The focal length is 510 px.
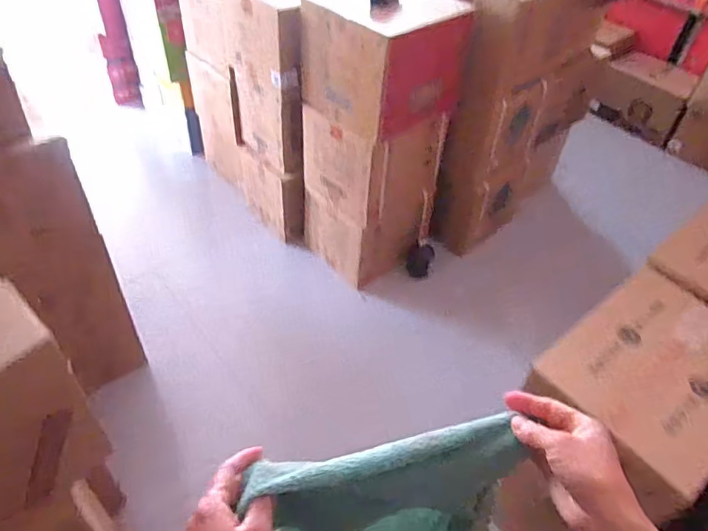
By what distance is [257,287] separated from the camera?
1970 millimetres

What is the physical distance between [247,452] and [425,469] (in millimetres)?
190

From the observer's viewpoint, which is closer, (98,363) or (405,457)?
(405,457)

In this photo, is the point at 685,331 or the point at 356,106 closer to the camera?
the point at 685,331

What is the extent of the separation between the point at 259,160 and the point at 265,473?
160.8 cm

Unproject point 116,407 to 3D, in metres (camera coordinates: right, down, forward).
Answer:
(-0.664, 0.393, 1.459)

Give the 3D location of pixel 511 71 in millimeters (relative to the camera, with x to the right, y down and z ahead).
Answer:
(503, -619, 1605)

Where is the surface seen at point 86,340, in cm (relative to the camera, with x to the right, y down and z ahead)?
(-68.1, 18.7, 132.2)

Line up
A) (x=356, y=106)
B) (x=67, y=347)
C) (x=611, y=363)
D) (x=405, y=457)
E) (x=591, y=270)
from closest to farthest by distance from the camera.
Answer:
1. (x=405, y=457)
2. (x=611, y=363)
3. (x=67, y=347)
4. (x=356, y=106)
5. (x=591, y=270)

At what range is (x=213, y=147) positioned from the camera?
224.4 centimetres

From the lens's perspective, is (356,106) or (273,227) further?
(273,227)

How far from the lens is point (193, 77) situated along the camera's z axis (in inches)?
81.18

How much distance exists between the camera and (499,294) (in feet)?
6.515

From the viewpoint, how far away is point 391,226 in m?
1.950

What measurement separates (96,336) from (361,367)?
3.094 ft

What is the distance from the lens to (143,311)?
1.755 m

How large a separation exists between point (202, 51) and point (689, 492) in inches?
76.00

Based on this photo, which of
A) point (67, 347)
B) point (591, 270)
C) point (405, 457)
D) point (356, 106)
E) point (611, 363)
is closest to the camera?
point (405, 457)

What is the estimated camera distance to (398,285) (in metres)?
1.988

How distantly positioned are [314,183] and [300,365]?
2.229 feet

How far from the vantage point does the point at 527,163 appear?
1.923 m

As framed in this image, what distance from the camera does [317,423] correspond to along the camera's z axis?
1903mm

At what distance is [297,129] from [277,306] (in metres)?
0.667
